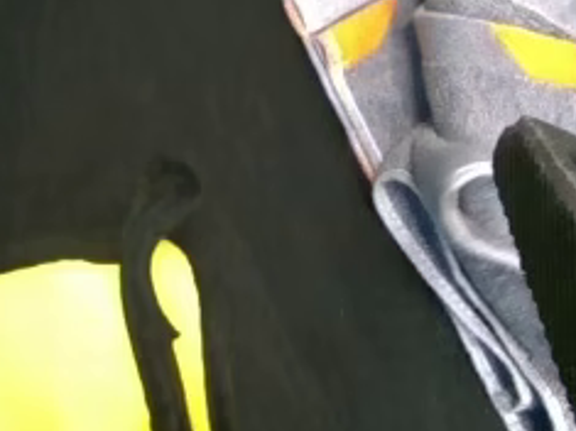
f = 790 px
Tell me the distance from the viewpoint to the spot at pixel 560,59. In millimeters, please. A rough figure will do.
369
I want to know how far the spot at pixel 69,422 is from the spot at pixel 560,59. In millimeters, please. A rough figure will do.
259
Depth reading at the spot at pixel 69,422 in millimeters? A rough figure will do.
232
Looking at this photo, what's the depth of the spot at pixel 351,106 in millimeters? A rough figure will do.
353
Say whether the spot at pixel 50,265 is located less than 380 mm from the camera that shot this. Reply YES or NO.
YES
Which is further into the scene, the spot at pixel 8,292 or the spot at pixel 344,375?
spot at pixel 344,375
